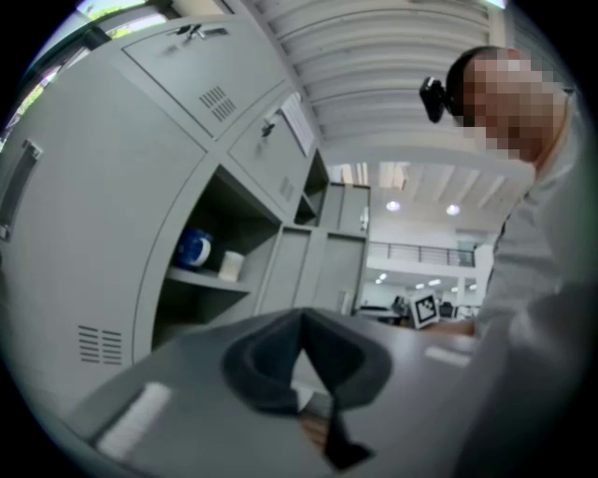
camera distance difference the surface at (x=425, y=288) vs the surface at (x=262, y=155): 14 ft
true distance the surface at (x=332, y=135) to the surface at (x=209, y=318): 7 ft
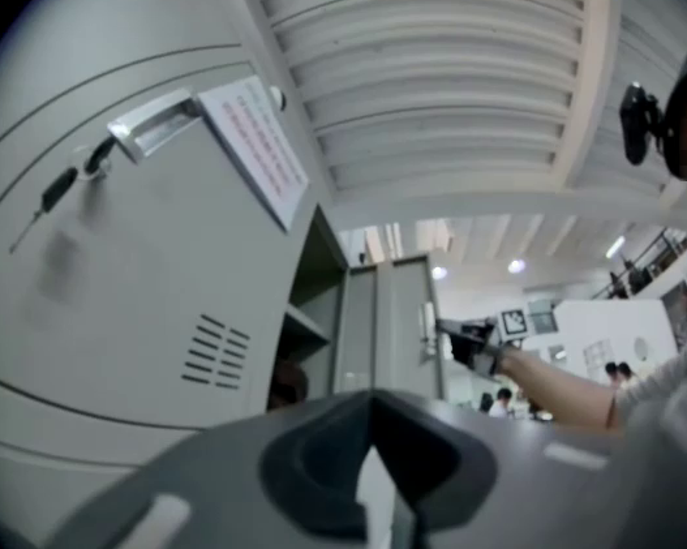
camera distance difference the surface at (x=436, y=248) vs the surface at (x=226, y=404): 15 ft
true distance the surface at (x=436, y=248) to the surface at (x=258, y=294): 17 ft
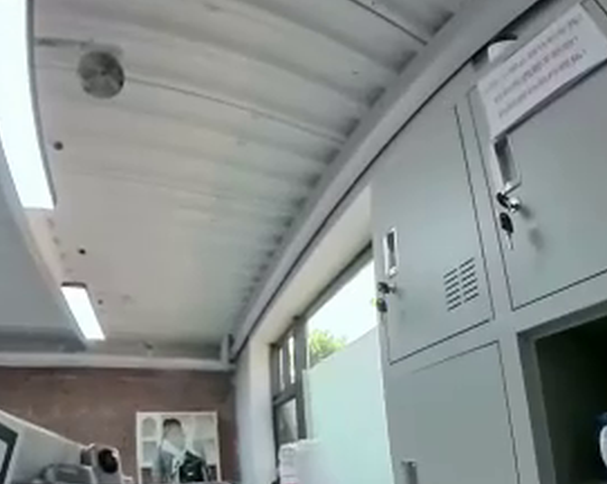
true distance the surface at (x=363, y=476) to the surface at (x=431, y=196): 7 ft
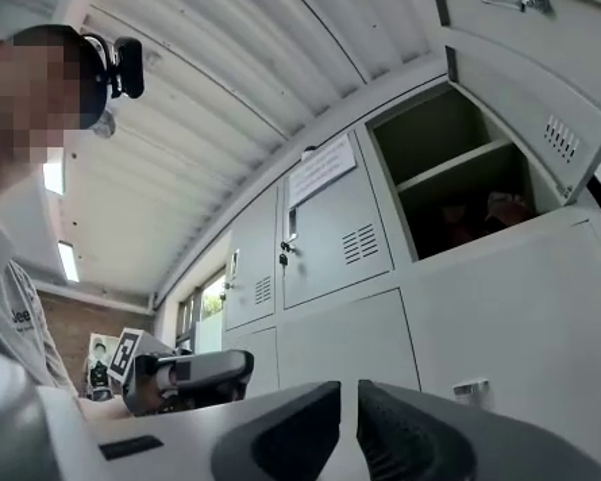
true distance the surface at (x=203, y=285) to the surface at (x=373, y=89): 11 ft
